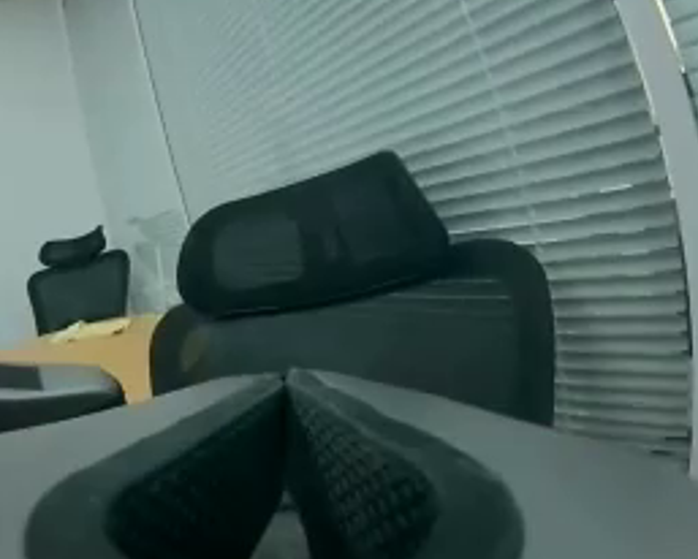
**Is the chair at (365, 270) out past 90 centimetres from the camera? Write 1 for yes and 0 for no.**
0

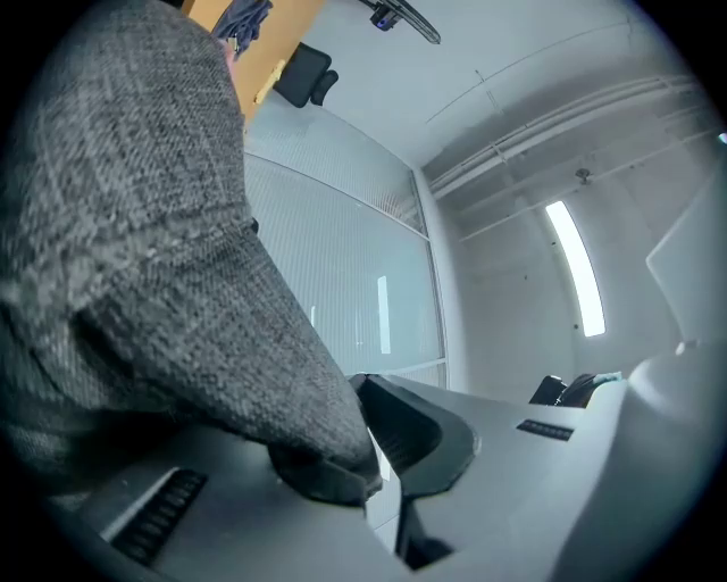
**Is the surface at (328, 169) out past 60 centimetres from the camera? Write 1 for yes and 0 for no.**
1

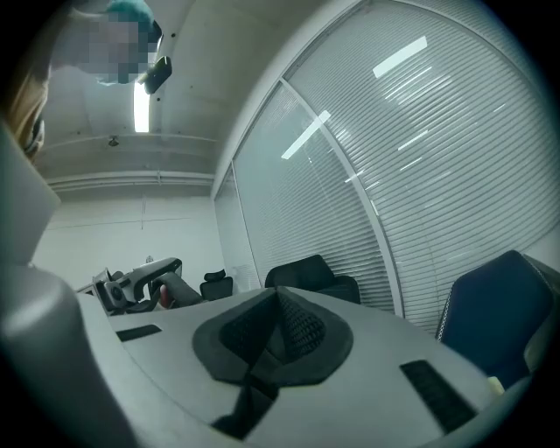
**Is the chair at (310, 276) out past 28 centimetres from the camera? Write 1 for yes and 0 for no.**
1

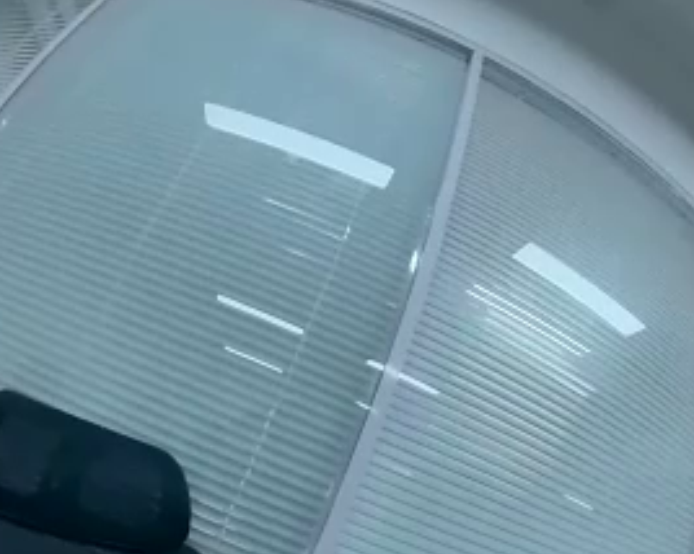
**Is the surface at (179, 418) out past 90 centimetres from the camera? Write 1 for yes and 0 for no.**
0

